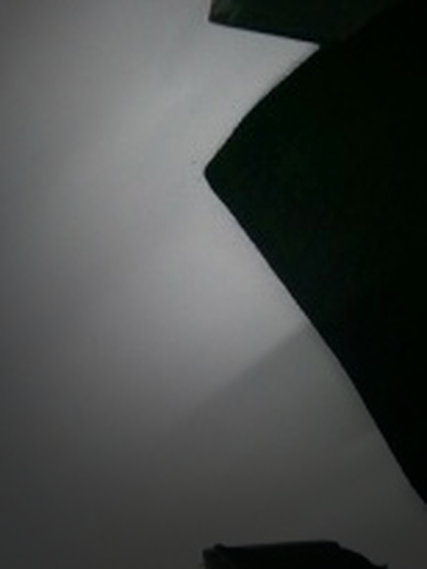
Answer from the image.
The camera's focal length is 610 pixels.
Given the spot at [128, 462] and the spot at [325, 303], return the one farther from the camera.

spot at [128, 462]

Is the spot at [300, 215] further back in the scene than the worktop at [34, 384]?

nope

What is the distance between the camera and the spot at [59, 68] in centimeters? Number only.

14.7

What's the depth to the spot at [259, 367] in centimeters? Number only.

13.0

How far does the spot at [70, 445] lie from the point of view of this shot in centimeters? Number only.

15.1

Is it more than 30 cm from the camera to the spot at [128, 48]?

nope

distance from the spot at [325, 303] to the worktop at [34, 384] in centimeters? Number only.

7.9

